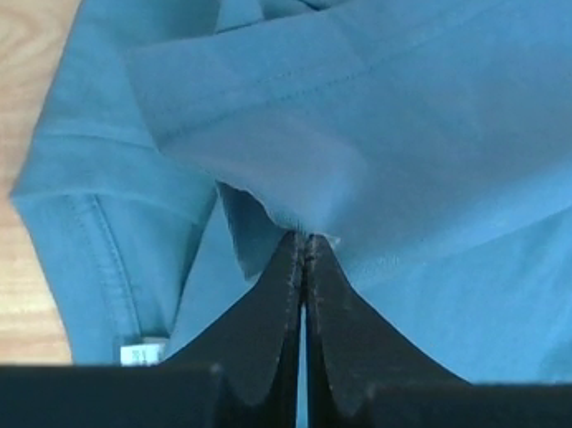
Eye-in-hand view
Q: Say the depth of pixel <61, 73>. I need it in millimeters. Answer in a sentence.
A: Its depth is about 235 millimetres.
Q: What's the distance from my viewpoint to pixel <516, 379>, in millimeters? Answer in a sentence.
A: Pixel <516, 379> sits about 305 millimetres away.
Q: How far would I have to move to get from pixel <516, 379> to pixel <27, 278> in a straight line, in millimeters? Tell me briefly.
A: Straight line: 222 millimetres.
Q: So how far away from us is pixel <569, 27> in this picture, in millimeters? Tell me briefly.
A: Approximately 257 millimetres.
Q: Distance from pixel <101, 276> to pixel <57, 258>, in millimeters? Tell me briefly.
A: About 19 millimetres.
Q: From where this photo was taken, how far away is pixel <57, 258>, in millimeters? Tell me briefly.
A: 256 millimetres.
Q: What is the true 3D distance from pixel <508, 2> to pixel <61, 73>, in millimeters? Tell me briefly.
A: Approximately 177 millimetres.
